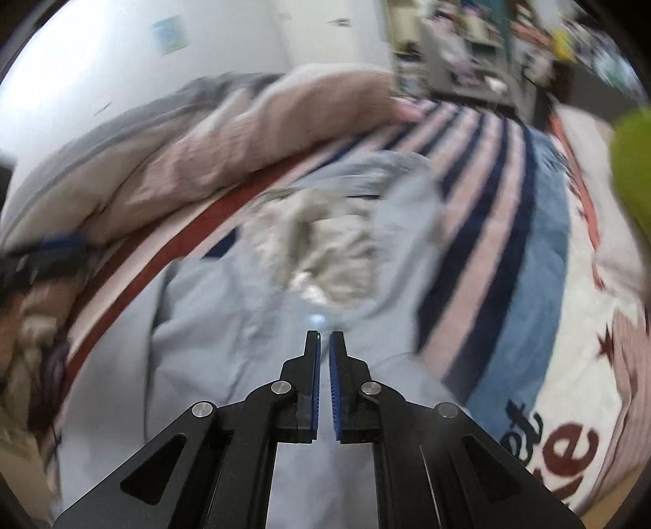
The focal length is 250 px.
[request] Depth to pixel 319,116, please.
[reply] 40.5cm
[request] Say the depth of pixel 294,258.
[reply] 24.5cm
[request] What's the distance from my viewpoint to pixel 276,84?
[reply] 40.6cm
